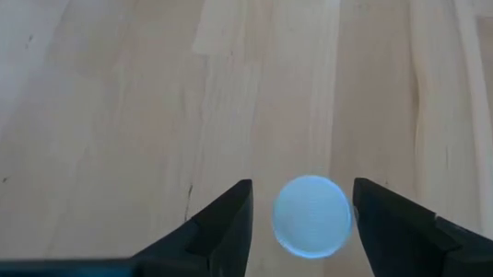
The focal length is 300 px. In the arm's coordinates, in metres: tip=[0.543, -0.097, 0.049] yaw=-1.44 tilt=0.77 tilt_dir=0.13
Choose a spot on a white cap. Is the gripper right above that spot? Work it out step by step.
White cap: pixel (311, 213)
Going straight down, the gripper lands at: (307, 191)
Error right in the image: about 0.001 m
Error up in the image: about -0.009 m
Image right, in the arm's axes = (cos(yaw), sin(yaw)) = (cos(-1.44), sin(-1.44)) = (0.130, -0.991)
Image up, in the arm's axes = (-sin(yaw), cos(yaw)) = (0.991, 0.130)
Move = error right * image right + error up * image up = 0.001 * (0.130, -0.991) + (-0.009) * (0.991, 0.130) = (-0.009, -0.002) m
Target = tip + move = (0.543, -0.097) + (-0.009, -0.002) = (0.534, -0.099) m
Distance to move = sqrt((-0.009)^2 + (-0.002)^2) = 0.009 m
Lined up (within 0.02 m)? 0.009 < 0.02, so yes
